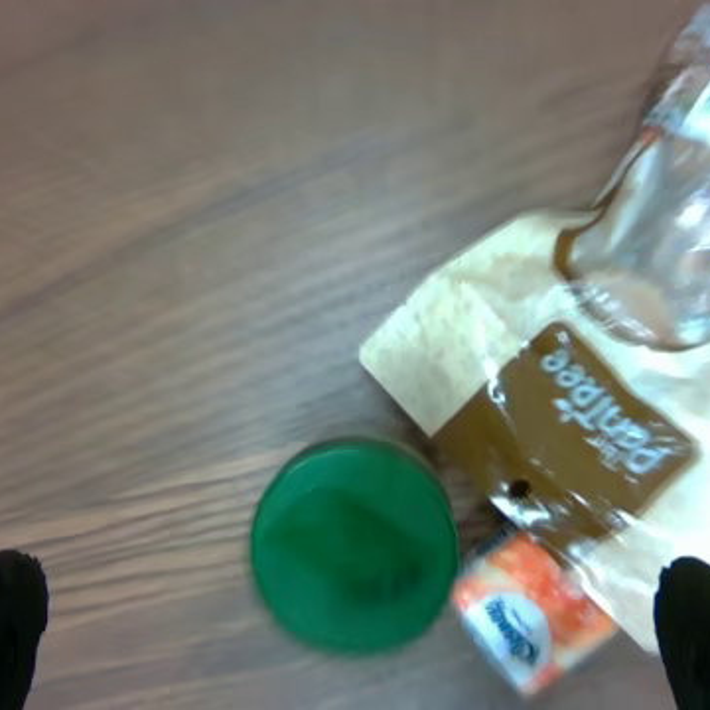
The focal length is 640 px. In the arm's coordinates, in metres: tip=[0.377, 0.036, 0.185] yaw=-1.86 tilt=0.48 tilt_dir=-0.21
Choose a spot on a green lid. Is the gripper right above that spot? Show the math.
Green lid: pixel (352, 539)
Where the gripper would land: (369, 481)
Offset right in the picture ≈ -0.005 m
Offset up in the picture ≈ -0.018 m
Picture right, in the arm's axes = (cos(yaw), sin(yaw)) = (cos(-1.86), sin(-1.86)) = (-0.285, -0.958)
Picture up, in the arm's axes = (-sin(yaw), cos(yaw)) = (0.958, -0.285)
Move = offset right × picture right + offset up × picture up = -0.005 × (-0.285, -0.958) + (-0.018) × (0.958, -0.285) = (-0.016, 0.010) m
New position = tip + move = (0.377, 0.036) + (-0.016, 0.010) = (0.361, 0.046) m
Length of the move = √((-0.016)² + 0.010²) = 0.019 m
Lined up (within 0.02 m)? 0.019 < 0.02, so yes
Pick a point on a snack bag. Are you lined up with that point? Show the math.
Snack bag: pixel (628, 355)
Where the gripper would land: (369, 481)
Offset right in the picture ≈ 0.092 m
Offset up in the picture ≈ 0.040 m
Picture right, in the arm's axes = (cos(yaw), sin(yaw)) = (cos(-1.86), sin(-1.86)) = (-0.285, -0.958)
Picture up, in the arm's axes = (-sin(yaw), cos(yaw)) = (0.958, -0.285)
Move = offset right × picture right + offset up × picture up = 0.092 × (-0.285, -0.958) + 0.040 × (0.958, -0.285) = (0.012, -0.100) m
New position = tip + move = (0.377, 0.036) + (0.012, -0.100) = (0.389, -0.064) m
Length of the move = √(0.012² + (-0.100)²) = 0.101 m
Lined up (within 0.02 m)? 0.101 ≥ 0.02, so no
